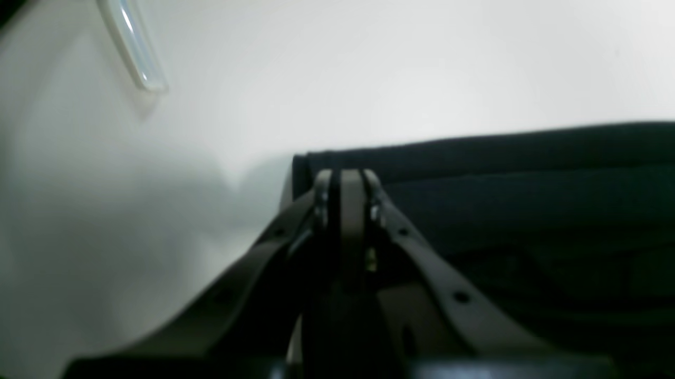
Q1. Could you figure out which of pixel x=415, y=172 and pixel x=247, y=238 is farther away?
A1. Pixel x=247, y=238.

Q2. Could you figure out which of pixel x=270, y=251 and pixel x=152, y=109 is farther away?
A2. Pixel x=152, y=109.

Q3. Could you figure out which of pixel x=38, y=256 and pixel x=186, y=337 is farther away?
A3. Pixel x=38, y=256.

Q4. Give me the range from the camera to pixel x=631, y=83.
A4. 191 millimeters.

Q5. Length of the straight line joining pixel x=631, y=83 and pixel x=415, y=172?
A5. 166 millimeters.

